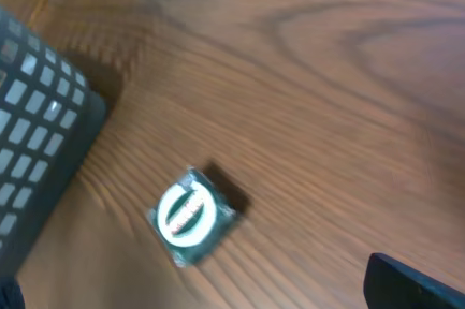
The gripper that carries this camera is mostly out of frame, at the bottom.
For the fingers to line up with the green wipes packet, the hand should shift 0.6 cm right.
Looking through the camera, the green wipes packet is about 29.2 cm away.
